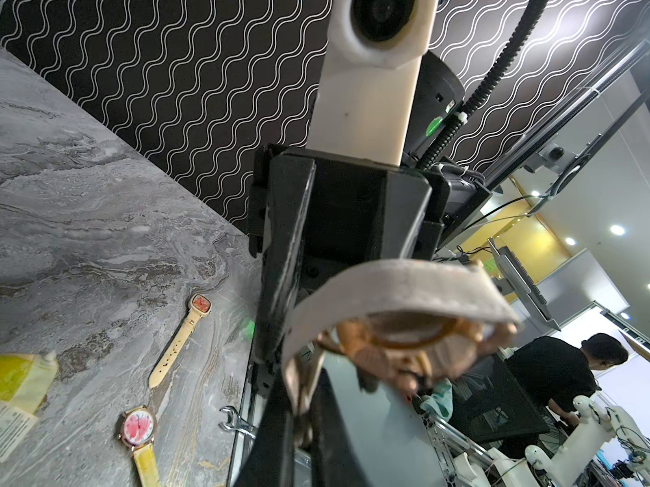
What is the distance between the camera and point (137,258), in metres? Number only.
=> 0.396
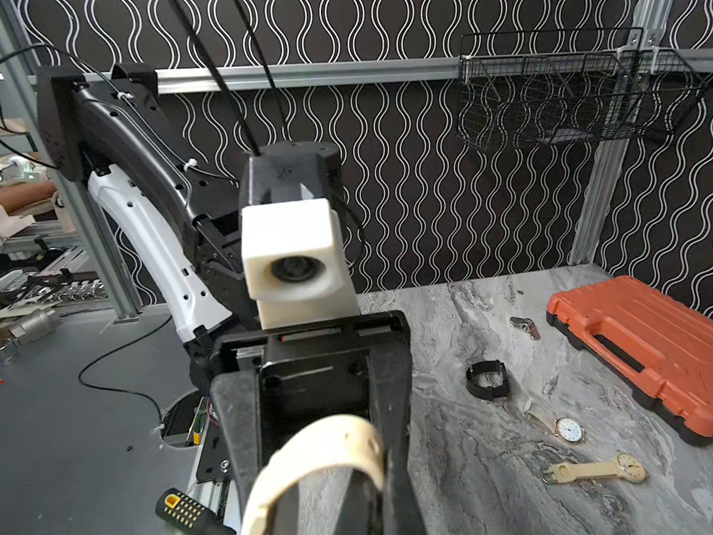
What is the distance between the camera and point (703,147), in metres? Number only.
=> 0.553
